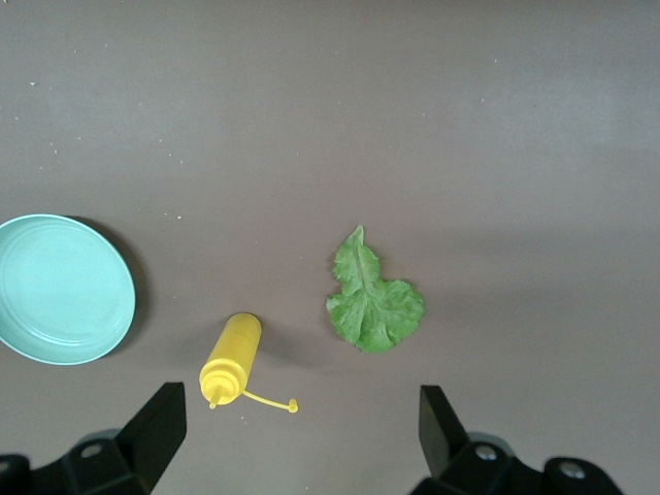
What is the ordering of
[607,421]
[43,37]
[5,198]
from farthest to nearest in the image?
[607,421], [5,198], [43,37]

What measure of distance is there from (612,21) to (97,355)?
0.76 meters

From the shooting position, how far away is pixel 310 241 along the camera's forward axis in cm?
51.6

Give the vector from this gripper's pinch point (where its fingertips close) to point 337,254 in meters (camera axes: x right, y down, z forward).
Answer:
(0.018, -0.053, 0.351)

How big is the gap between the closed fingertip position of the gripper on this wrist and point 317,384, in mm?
419

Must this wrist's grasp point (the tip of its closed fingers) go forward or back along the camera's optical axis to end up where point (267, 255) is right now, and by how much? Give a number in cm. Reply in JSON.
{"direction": "forward", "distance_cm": 35.4}

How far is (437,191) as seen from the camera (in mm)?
505

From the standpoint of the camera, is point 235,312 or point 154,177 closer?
point 154,177

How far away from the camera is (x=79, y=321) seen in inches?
20.75

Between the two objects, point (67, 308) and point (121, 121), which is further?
point (67, 308)

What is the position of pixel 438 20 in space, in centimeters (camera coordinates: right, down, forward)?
(12.4, -26.7, 46.2)

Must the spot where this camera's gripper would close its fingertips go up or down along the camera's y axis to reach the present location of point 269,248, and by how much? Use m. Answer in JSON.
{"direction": "up", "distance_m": 0.061}

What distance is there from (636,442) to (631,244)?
309 mm

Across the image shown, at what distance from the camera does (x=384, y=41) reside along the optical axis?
46.5 cm

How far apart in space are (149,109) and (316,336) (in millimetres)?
355

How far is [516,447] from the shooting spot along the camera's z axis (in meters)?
0.59

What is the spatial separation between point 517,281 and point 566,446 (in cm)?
27.9

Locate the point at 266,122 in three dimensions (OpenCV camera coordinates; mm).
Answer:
(-80, -153, 481)

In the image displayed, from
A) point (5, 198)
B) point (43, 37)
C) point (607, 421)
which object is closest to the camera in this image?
point (43, 37)

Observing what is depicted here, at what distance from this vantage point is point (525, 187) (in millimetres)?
507

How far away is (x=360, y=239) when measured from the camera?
0.51 metres

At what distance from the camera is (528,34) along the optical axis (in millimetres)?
468

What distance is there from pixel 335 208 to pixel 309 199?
0.04 meters

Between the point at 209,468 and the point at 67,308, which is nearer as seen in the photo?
the point at 67,308

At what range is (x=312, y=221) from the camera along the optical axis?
1.672ft

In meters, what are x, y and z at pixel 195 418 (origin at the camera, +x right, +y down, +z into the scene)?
(-0.197, 0.243, 0.569)

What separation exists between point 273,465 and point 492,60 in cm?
62.6
